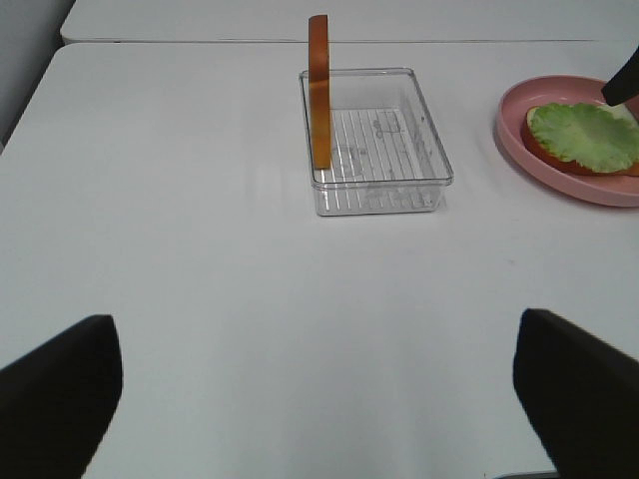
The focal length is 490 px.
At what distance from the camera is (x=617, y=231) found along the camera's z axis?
48.2cm

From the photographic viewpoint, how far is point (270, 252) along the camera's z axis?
44.5 cm

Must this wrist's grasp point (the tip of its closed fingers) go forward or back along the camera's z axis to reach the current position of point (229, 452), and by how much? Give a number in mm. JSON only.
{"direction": "forward", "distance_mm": 210}

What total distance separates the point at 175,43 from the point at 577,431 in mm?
690

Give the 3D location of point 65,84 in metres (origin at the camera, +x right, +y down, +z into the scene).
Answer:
(-0.306, -0.162, 0.603)

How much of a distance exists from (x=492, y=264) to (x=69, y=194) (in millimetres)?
406

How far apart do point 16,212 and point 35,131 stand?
0.122 metres

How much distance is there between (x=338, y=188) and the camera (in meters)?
0.456

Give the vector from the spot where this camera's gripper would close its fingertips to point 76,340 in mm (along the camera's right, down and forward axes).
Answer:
(-49, -7, -20)

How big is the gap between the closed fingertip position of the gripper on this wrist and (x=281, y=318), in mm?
286

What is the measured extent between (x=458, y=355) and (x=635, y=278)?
19.0 cm

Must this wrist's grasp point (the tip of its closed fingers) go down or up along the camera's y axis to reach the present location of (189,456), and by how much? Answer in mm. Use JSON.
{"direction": "down", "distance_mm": 126}

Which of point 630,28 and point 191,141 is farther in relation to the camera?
point 630,28

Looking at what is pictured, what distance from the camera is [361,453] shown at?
0.333 meters

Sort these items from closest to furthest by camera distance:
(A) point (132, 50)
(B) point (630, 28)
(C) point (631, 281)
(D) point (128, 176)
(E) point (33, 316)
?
(E) point (33, 316)
(C) point (631, 281)
(D) point (128, 176)
(A) point (132, 50)
(B) point (630, 28)

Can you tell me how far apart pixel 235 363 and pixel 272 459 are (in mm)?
74

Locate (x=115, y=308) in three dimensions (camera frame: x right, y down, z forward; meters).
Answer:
(-0.163, 0.074, 0.400)

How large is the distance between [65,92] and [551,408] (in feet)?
2.063

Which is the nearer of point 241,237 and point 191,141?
point 241,237

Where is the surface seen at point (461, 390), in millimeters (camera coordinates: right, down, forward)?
(107, 128, 367)

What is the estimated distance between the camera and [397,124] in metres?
0.581

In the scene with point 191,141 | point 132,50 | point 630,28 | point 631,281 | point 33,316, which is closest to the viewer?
point 33,316

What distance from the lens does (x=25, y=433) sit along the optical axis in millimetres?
83

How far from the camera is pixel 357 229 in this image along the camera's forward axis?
0.469m

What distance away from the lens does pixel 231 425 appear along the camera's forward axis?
342mm

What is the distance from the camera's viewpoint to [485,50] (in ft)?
2.298

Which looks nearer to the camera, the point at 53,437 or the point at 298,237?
the point at 53,437
